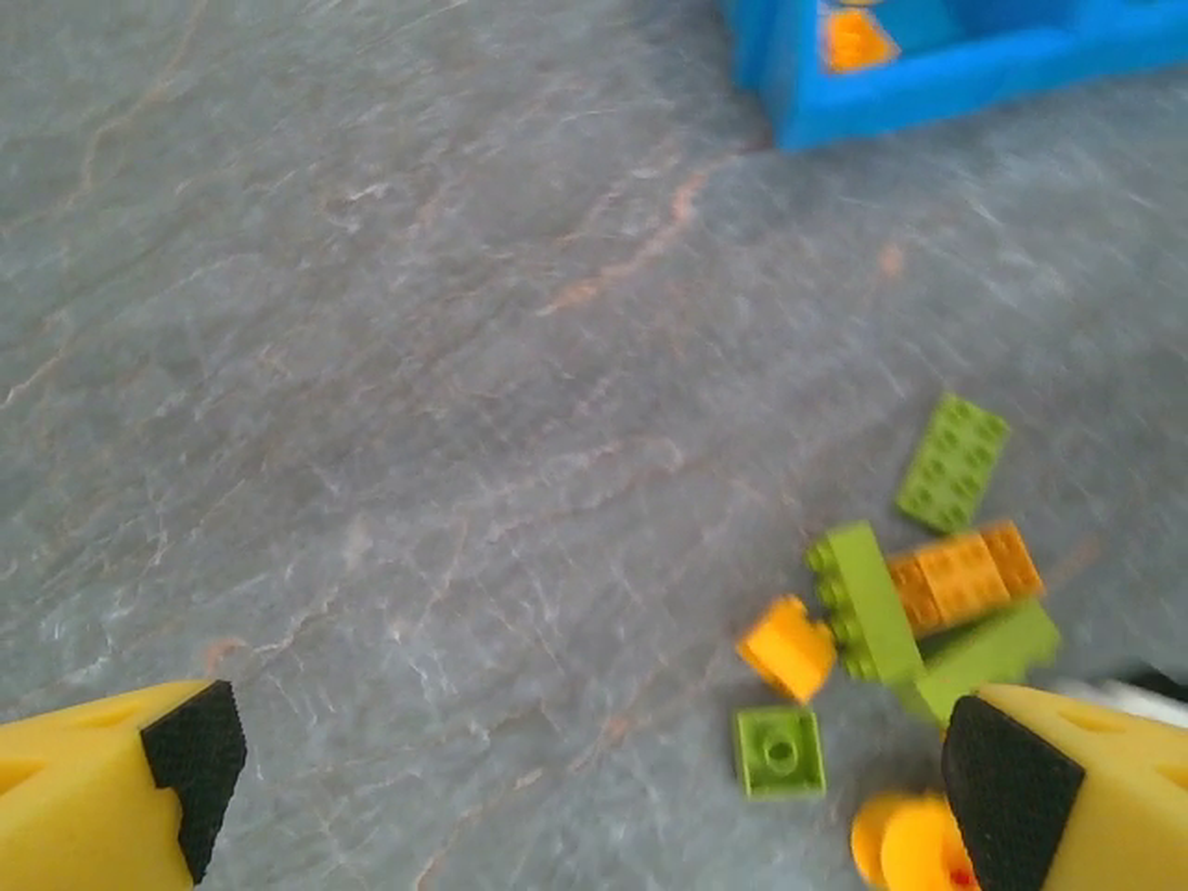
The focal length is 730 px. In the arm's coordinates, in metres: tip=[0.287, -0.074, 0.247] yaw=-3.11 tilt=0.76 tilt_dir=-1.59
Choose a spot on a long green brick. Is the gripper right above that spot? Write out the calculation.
Long green brick: pixel (856, 585)
Going straight down, the gripper lands at: (578, 688)
Gap right in the image ~ 0.115 m
Gap up in the image ~ 0.039 m
Image right, in the arm's axes = (cos(yaw), sin(yaw)) = (cos(-3.11), sin(-3.11)) = (-1.000, -0.032)
Image up, in the arm's axes = (-sin(yaw), cos(yaw)) = (0.032, -1.000)
Move = gap right * image right + gap up * image up = 0.115 * (-1.000, -0.032) + 0.039 * (0.032, -1.000) = (-0.114, -0.043) m
New position = tip + move = (0.287, -0.074) + (-0.114, -0.043) = (0.173, -0.117) m
Length of the move = sqrt((-0.114)**2 + (-0.043)**2) = 0.122 m
Lined up (within 0.02 m)? 0.122 >= 0.02, so no
